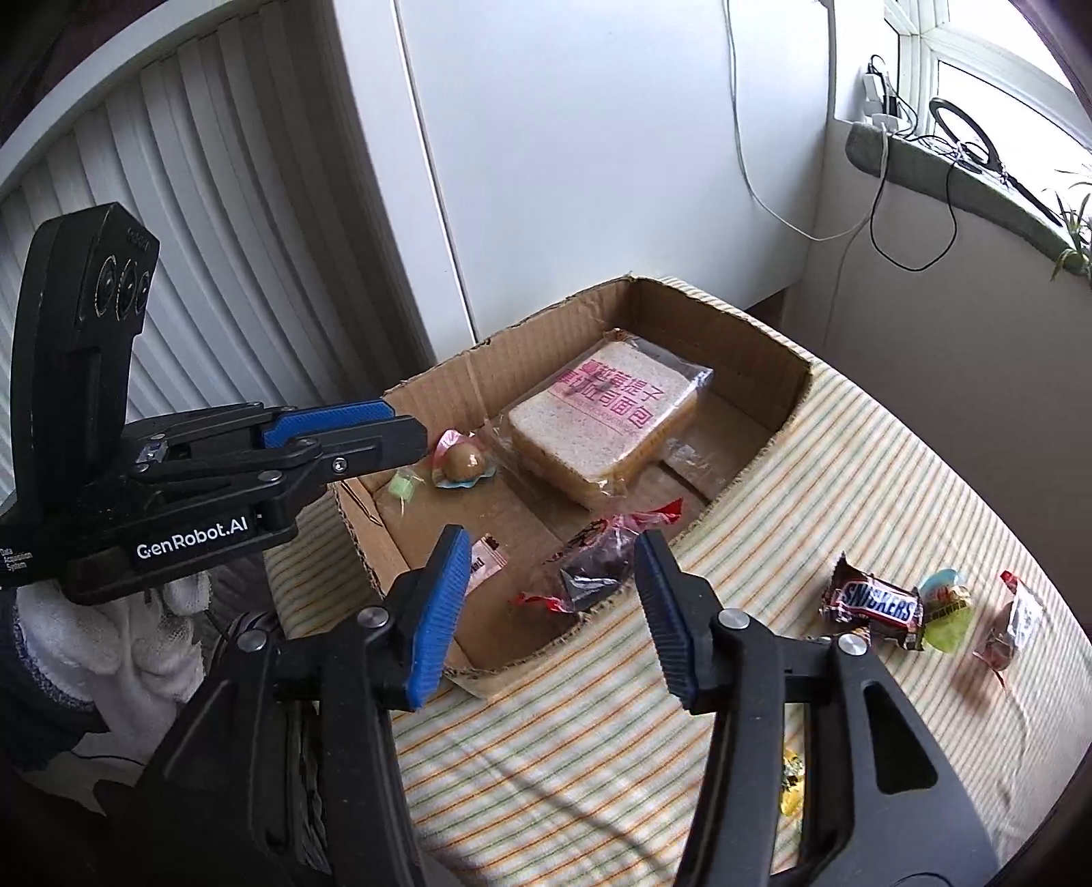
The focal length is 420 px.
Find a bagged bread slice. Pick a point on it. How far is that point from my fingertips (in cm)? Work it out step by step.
Where the fingertips would meet: at (551, 545), depth ≈ 12.9 cm
Bagged bread slice: at (589, 432), depth ≈ 24.0 cm
Ahead = object depth - fingertip depth = 24.0 - 12.9 = 11.1 cm
Right of the fingertips ≈ 2.3 cm
Down from the fingertips ≈ -3.5 cm
Straight-line distance = sqrt(ahead^2 + right^2 + down^2) = sqrt(11.1^2 + 2.3^2 + (-3.5)^2) = 11.9 cm
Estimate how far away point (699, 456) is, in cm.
25.6
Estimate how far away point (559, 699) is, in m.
0.17
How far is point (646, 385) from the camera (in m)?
0.25
